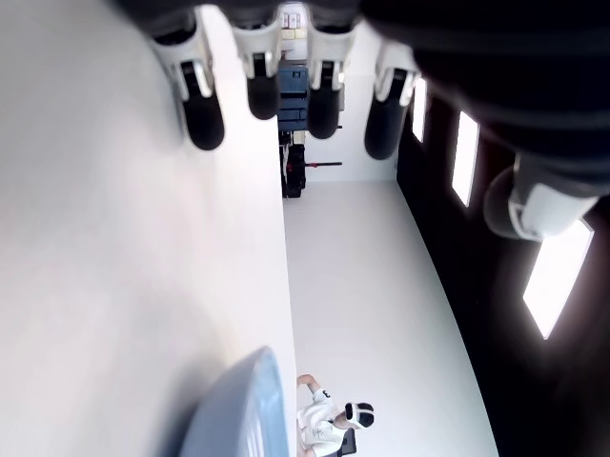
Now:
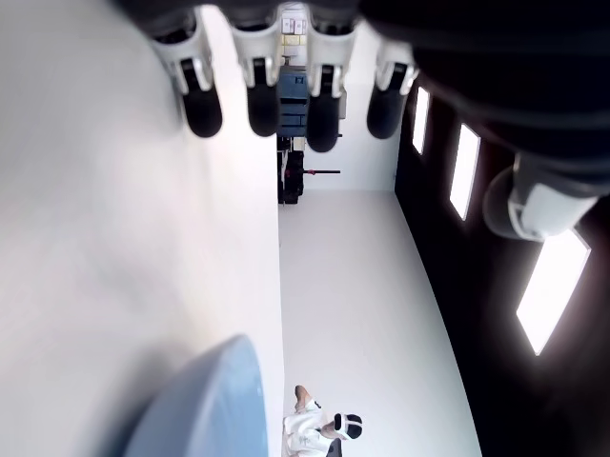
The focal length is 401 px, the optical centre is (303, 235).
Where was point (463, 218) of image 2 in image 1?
[466, 205]
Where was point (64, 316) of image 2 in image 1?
[127, 355]
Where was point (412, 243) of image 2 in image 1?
[417, 231]
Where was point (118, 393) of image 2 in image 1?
[167, 408]
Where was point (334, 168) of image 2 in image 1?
[335, 160]
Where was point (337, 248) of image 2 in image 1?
[343, 239]
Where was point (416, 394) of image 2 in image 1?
[428, 382]
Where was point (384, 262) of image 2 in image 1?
[390, 251]
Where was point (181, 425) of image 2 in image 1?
[228, 432]
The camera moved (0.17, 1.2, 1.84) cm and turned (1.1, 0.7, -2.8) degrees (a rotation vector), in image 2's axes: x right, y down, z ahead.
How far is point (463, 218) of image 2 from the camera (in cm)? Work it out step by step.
Same point in image 1: (466, 205)
Lens distortion: too large to triangulate
Depth ≈ 316.7 cm
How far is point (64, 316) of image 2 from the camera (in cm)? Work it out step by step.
Same point in image 1: (127, 355)
Lens distortion: too large to triangulate
Depth ≈ 6.3 cm
